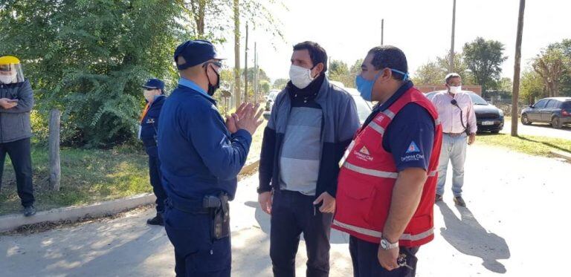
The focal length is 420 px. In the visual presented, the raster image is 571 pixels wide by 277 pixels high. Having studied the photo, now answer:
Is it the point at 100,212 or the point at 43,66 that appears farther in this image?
the point at 43,66

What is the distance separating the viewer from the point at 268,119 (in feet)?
10.9

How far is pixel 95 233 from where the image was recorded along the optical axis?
4.88 metres

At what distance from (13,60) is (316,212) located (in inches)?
173

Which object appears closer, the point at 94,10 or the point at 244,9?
the point at 94,10

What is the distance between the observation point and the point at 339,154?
9.33ft

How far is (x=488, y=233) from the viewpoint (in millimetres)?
4961

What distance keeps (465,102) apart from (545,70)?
120 feet

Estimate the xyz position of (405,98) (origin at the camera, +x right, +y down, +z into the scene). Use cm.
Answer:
(62, -21, 215)

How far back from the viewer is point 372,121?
7.29ft

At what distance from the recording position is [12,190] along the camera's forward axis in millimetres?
5895

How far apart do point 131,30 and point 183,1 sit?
171 cm

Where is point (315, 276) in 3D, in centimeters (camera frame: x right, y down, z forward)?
(21, 96, 289)

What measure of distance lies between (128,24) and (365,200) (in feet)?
26.9

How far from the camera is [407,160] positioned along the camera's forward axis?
6.50 ft

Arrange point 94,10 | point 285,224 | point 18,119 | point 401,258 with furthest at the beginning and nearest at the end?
point 94,10 > point 18,119 > point 285,224 > point 401,258

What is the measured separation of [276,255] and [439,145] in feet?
4.54

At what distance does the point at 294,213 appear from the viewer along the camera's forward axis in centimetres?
288

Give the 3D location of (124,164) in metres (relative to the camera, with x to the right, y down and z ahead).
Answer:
(-3.13, 0.51, 8.08)

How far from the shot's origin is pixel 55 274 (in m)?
3.78

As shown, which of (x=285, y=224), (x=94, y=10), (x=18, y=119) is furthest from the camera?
(x=94, y=10)

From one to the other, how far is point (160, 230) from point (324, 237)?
2778 mm

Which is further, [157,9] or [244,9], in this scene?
[244,9]
